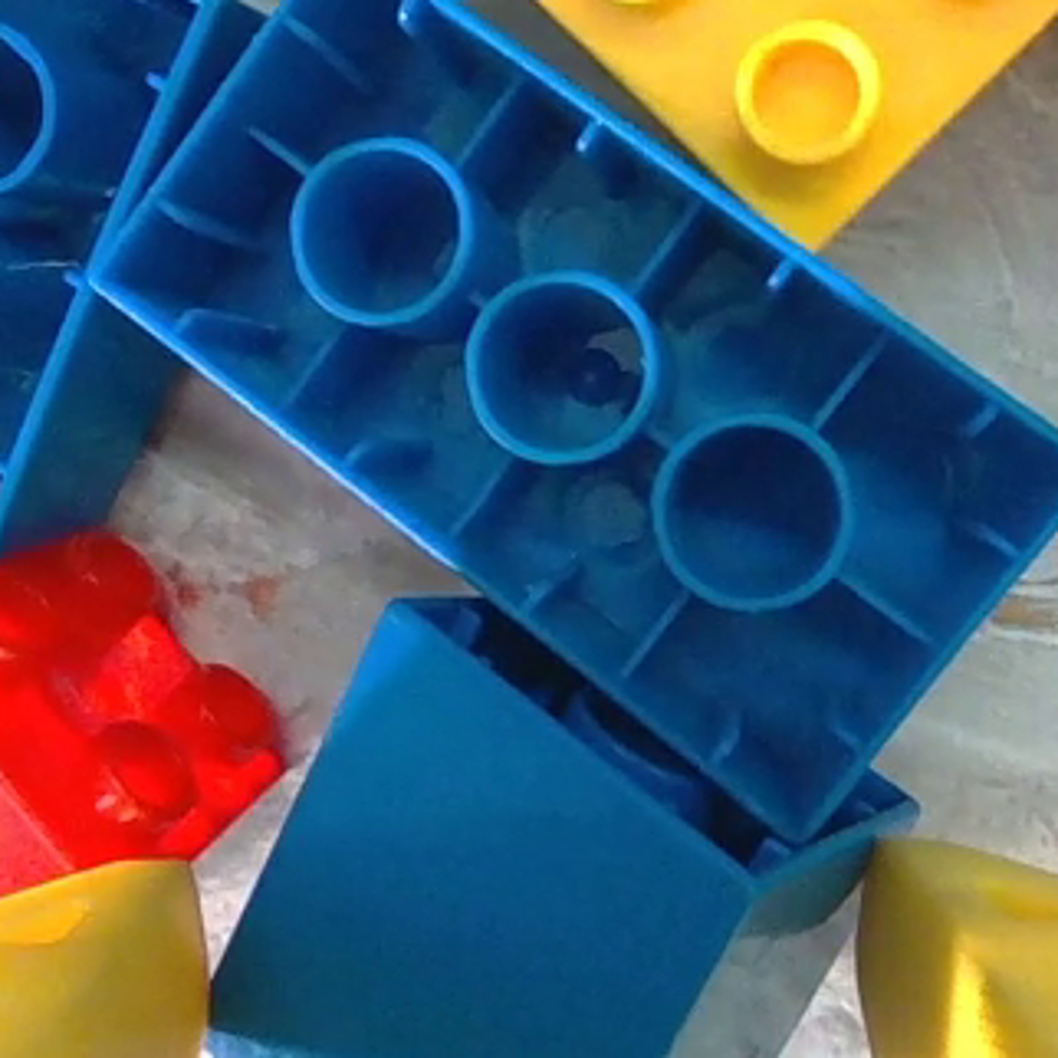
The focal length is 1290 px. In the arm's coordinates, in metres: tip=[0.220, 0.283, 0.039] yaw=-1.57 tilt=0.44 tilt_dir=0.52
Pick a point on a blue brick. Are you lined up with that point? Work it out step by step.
Blue brick: pixel (451, 954)
Where the gripper would land: (534, 914)
Gap right in the picture ≈ -0.004 m
Gap up in the picture ≈ 0.000 m
Picture right, in the arm's axes = (cos(yaw), sin(yaw)) = (cos(-1.57), sin(-1.57)) = (0.001, -1.000)
Picture up, in the arm's axes = (-sin(yaw), cos(yaw)) = (1.000, 0.001)
Move = gap right × picture right + gap up × picture up = -0.004 × (0.001, -1.000) + 0.000 × (1.000, 0.001) = (0.000, 0.004) m
New position = tip + move = (0.220, 0.283) + (0.000, 0.004) = (0.220, 0.287) m
Distance to move = √(0.000² + 0.004²) = 0.004 m
Lined up (within 0.02 m)? 0.004 < 0.02, so yes
